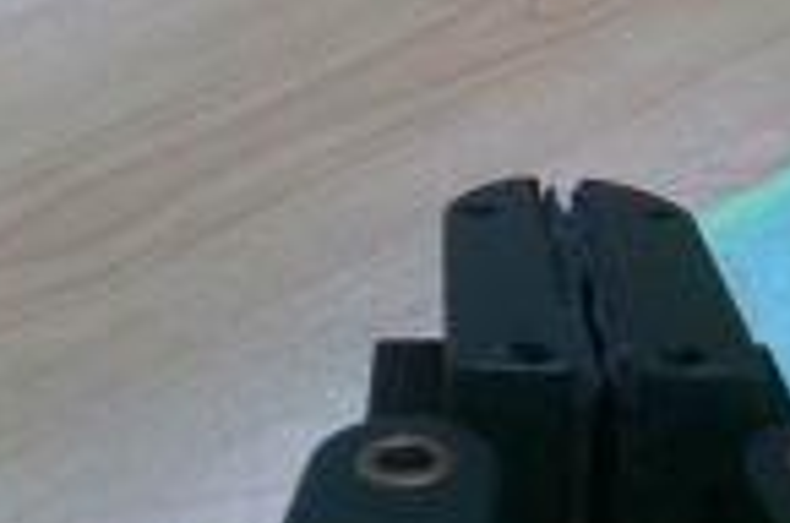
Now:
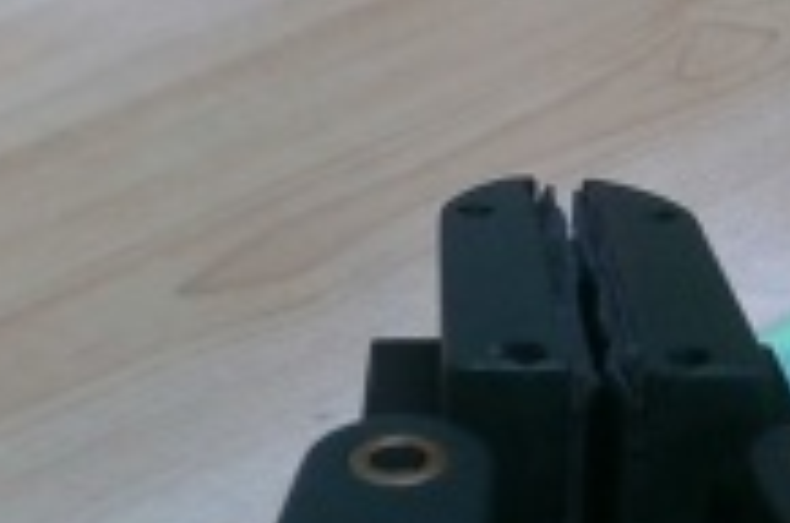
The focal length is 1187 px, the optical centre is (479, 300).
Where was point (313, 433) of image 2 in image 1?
[103, 425]
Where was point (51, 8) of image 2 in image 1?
out of view
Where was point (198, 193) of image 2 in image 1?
out of view
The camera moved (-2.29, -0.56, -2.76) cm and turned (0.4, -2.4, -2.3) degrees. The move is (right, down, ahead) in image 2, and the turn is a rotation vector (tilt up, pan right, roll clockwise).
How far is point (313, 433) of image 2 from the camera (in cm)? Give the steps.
Same point in image 1: (103, 425)
Lens distortion: small
Corrected for the turn = (103, 425) rotated by (-0.4, 2.4, 2.3) degrees = (152, 418)
Shift in x = 152 − 313 = -161 px
Pixels from centre = 152 − 479 = -327 px
Depth = (focal length × move right − pixels from centre × move ahead) / shift = (1187 × (-2.29) − (-327) × (-2.76)) / (-161) = (-2718.23 − 902.52) / (-161) = -3620.75 / (-161) = 22.5 cm
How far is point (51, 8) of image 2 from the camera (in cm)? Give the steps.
Same point in image 1: out of view, so can't triangulate
Depth by eye ≈ 26.3 cm
